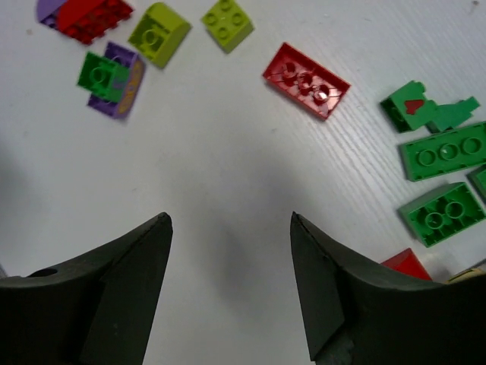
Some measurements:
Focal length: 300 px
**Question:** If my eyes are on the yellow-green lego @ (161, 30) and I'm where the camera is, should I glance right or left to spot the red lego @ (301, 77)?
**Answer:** right

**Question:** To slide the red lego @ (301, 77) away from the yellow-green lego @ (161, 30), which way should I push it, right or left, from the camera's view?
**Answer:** right

